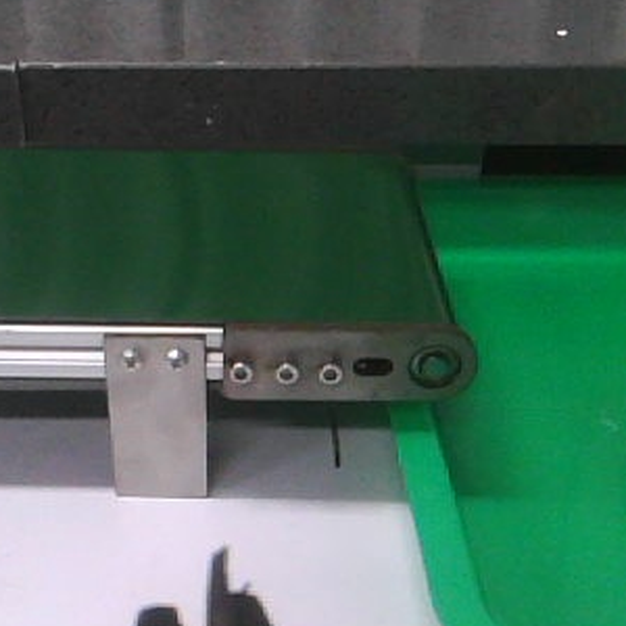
Does the silver rail bracket @ [155, 372] fit in 7cm of space side to side?
yes
Could you estimate how far the silver rail bracket @ [155, 372] is from the camera?
33.6cm
How far back from the lens is the green tray @ [604, 589]?
32.4cm
